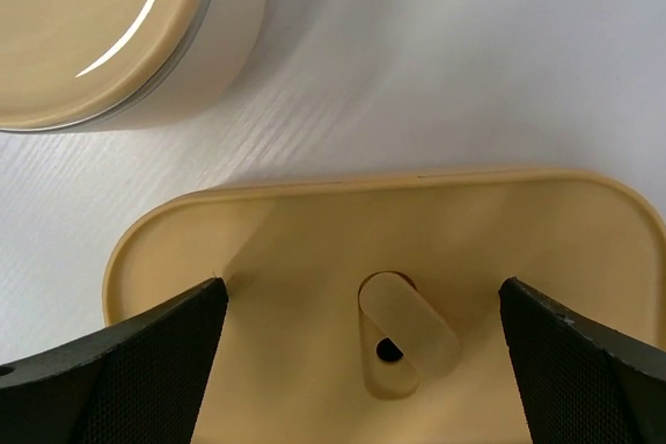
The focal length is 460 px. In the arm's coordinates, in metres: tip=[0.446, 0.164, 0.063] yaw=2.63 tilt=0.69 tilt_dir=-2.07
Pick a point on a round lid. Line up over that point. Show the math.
Round lid: pixel (94, 15)
Where the gripper would land: (359, 289)
Gap right in the picture: about -0.066 m
Gap up in the picture: about 0.078 m
Picture right, in the arm's axes = (cos(yaw), sin(yaw)) = (cos(2.63), sin(2.63)) = (-0.872, 0.490)
Picture up, in the arm's axes = (-sin(yaw), cos(yaw)) = (-0.490, -0.872)
Move = gap right * picture right + gap up * picture up = -0.066 * (-0.872, 0.490) + 0.078 * (-0.490, -0.872) = (0.019, -0.100) m
Target = tip + move = (0.446, 0.164) + (0.019, -0.100) = (0.465, 0.064) m
Length of the move = sqrt(0.019^2 + (-0.100)^2) = 0.102 m
Lined up before moving (within 0.02 m)? 0.102 >= 0.02, so no
